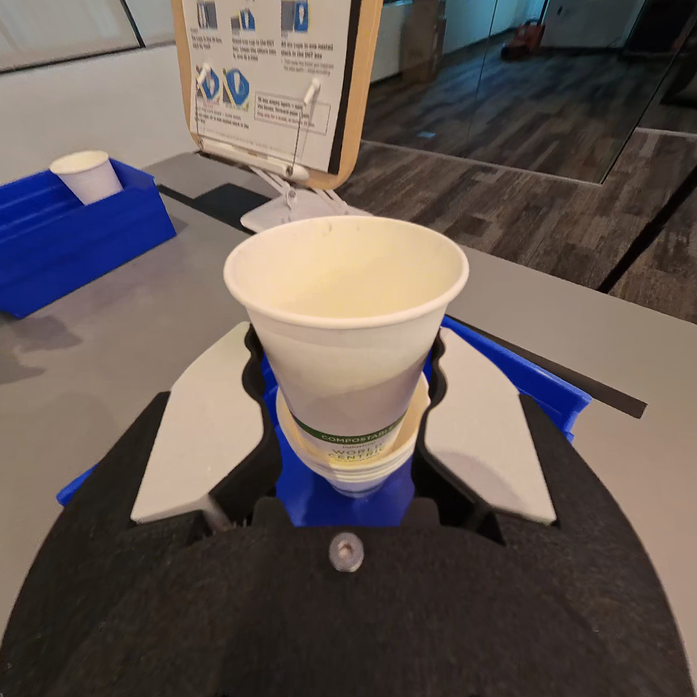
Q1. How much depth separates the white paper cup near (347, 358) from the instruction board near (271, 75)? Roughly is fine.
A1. About 25 centimetres.

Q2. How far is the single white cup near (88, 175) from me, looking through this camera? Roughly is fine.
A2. About 49 centimetres.

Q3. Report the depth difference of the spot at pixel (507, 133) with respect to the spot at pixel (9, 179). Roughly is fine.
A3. About 77 centimetres.

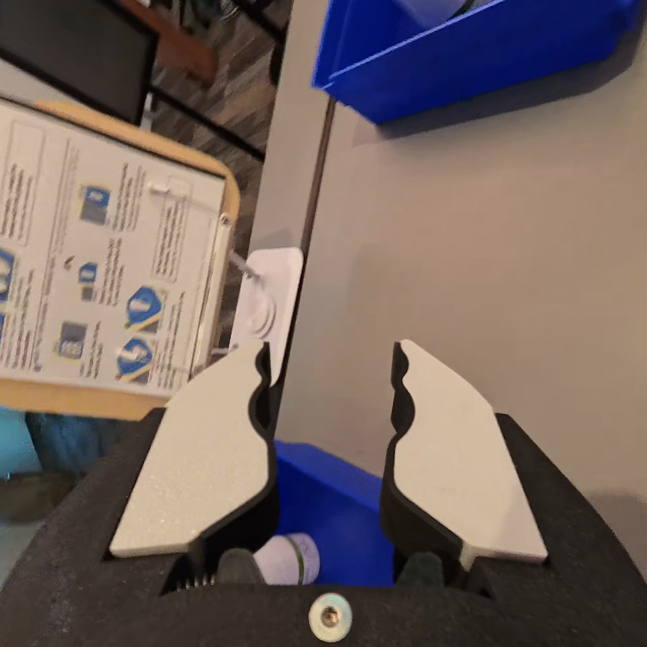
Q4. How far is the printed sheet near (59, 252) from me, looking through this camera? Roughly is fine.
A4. About 42 centimetres.

